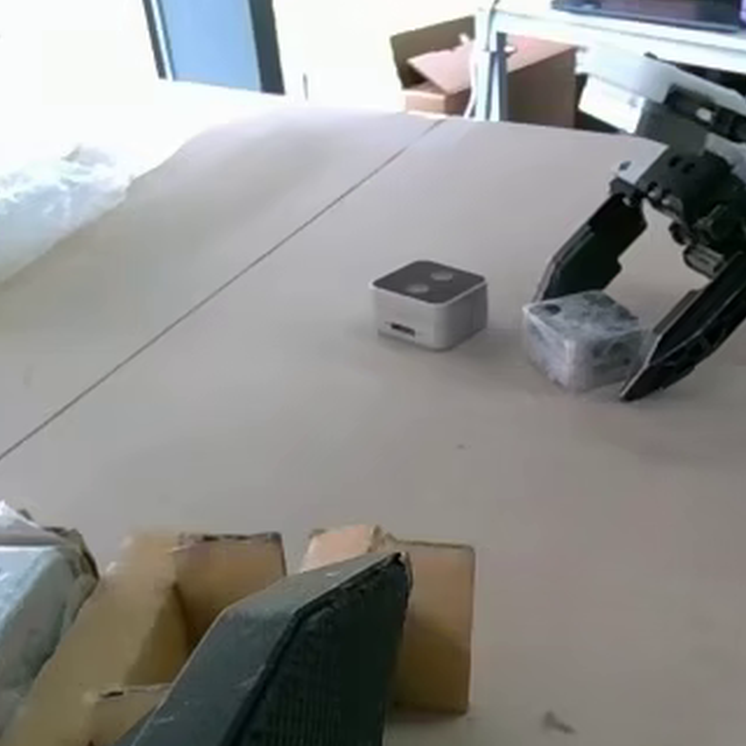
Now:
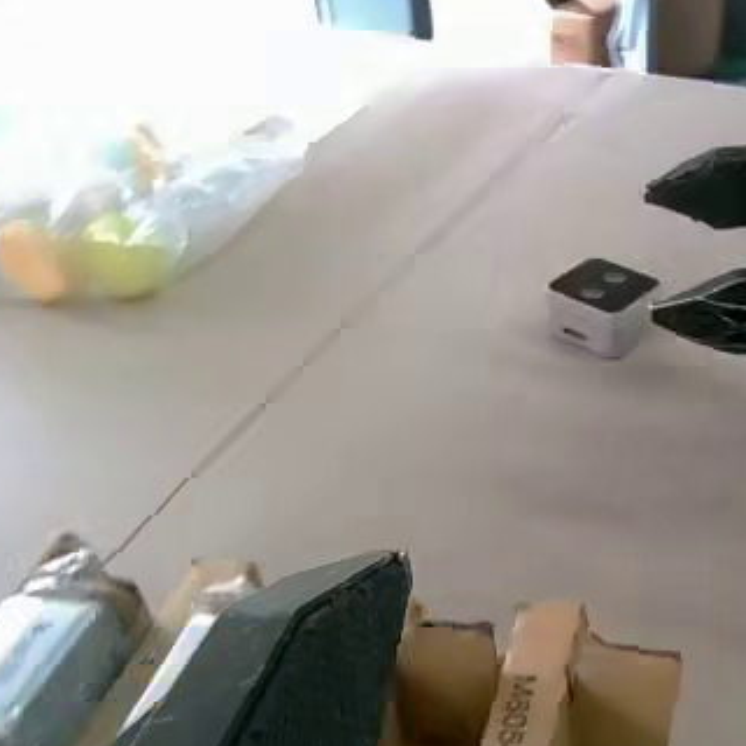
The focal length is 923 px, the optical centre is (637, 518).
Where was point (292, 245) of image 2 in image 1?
[112, 265]
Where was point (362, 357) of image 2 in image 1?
[181, 358]
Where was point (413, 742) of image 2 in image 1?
hidden
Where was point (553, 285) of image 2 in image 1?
[378, 283]
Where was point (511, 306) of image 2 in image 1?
[339, 309]
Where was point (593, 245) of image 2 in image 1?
[422, 252]
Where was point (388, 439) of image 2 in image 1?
[204, 426]
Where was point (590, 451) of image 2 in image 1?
[414, 426]
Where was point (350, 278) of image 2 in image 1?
[173, 291]
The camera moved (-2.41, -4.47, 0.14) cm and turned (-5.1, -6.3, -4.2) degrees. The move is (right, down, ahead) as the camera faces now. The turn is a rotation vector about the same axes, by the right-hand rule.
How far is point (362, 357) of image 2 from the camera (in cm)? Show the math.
Match in image 1: (181, 358)
Lens distortion: small
With the camera's turn undone = (181, 358) rotated by (5.1, 6.3, 4.2) degrees = (309, 252)
Shift in y = 252 − 357 = -105 px
Pixels from centre = 252 − 518 = -266 px
Depth = (focal length × move down − pixels from centre × move ahead) / shift = (923 × (-4.47) − (-266) × 0.14) / (-105) = (-4125.81 − (-37.24)) / (-105) = -4088.57 / (-105) = 38.9 cm
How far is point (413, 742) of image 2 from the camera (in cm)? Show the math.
Match in image 1: hidden, so can't triangulate
Estimated depth ≈ 23.7 cm
